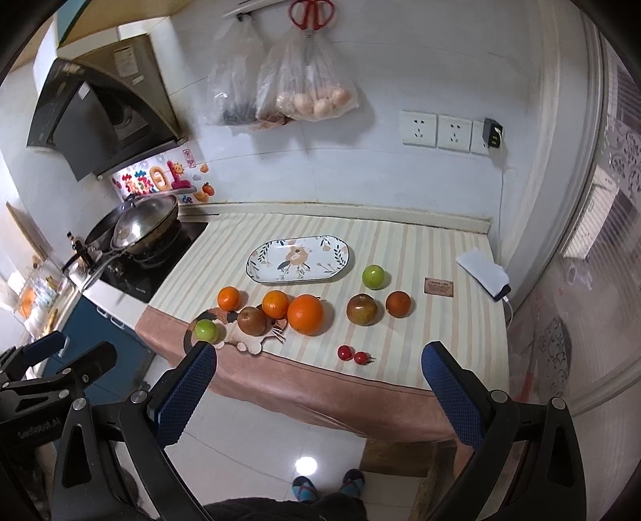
If the robot shifts sideways to the camera's right, does it go toward or away from the striped cloth @ (468,322)?
A) toward B) away from
=> A
In normalised coordinates running from -1 at the right edge to +1 at the left edge, is the striped cloth @ (468,322)'s horizontal coordinate positive or negative?
A) negative B) positive
=> A
